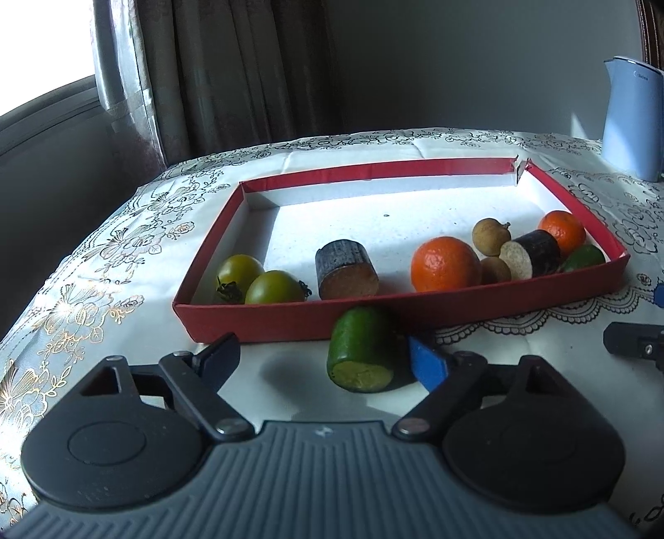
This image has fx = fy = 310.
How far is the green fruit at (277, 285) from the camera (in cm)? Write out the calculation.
Physical size ≈ 3.2 cm
Endpoints: (249, 288), (305, 284)
Size in pixels = √((305 − 249)² + (288 − 284)²) = 56 px
Depth = focal length × physical size ÷ size in pixels = 310 × 3.2 ÷ 56 = 17.7 cm
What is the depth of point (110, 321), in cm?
20.3
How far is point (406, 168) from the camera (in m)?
0.296
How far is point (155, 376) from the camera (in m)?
0.083
